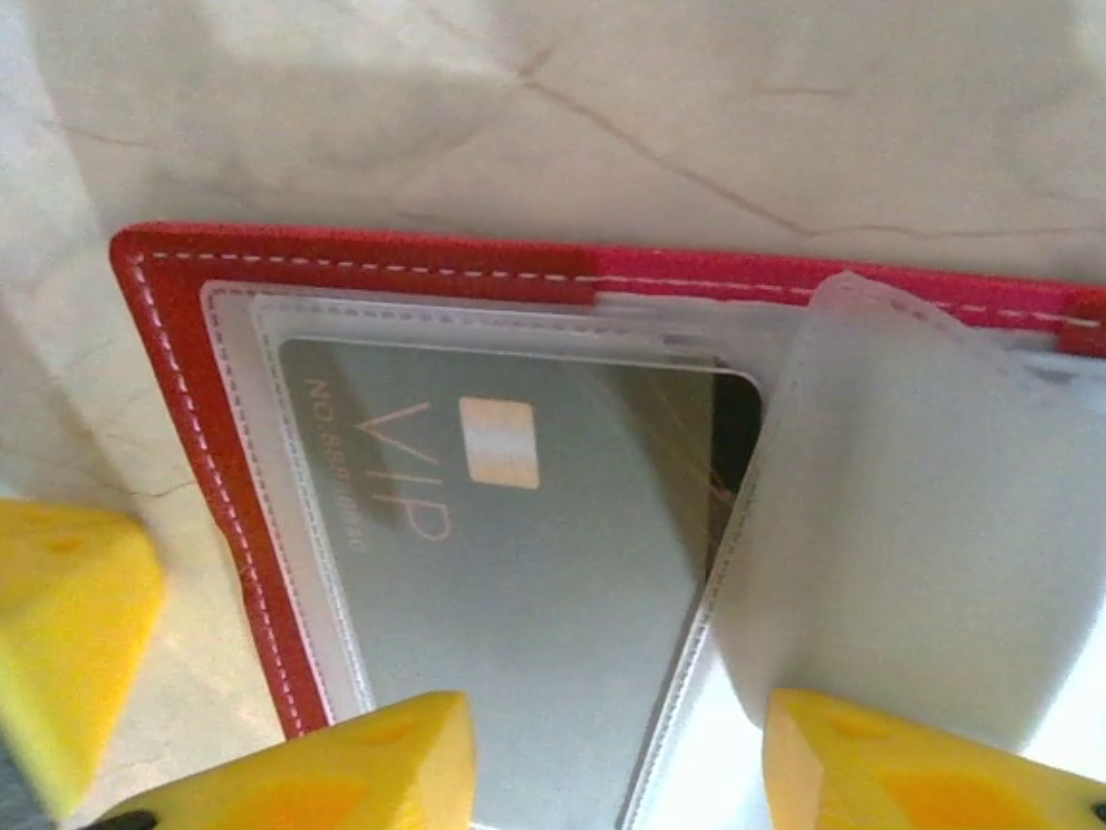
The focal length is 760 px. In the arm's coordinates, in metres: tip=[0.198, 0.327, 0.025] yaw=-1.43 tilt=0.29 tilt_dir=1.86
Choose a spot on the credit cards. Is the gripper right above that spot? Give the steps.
Credit cards: pixel (499, 558)
Spot straight below the gripper: (633, 682)
Offset right in the image ~ -0.018 m
Offset up in the image ~ 0.017 m
Image right, in the arm's axes = (cos(yaw), sin(yaw)) = (cos(-1.43), sin(-1.43)) = (0.140, -0.990)
Image up, in the arm's axes = (-sin(yaw), cos(yaw)) = (0.990, 0.140)
Move = offset right * image right + offset up * image up = -0.018 * (0.140, -0.990) + 0.017 * (0.990, 0.140) = (0.014, 0.020) m
Goal = tip + move = (0.198, 0.327) + (0.014, 0.020) = (0.212, 0.347) m
Length of the move = sqrt(0.014**2 + 0.020**2) = 0.024 m
Lined up (within 0.02 m)? 0.024 >= 0.02, so no
